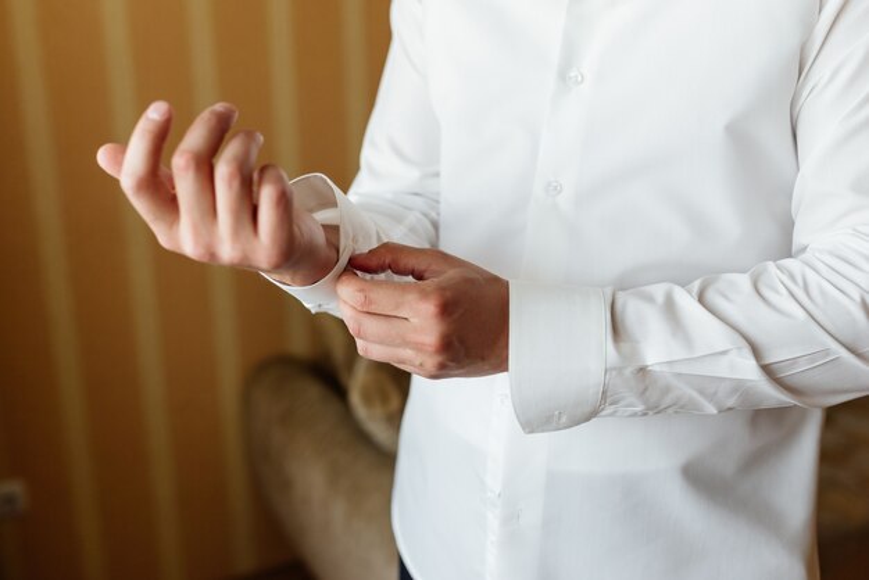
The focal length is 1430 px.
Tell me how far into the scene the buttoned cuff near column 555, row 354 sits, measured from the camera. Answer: roughly 1050 millimetres
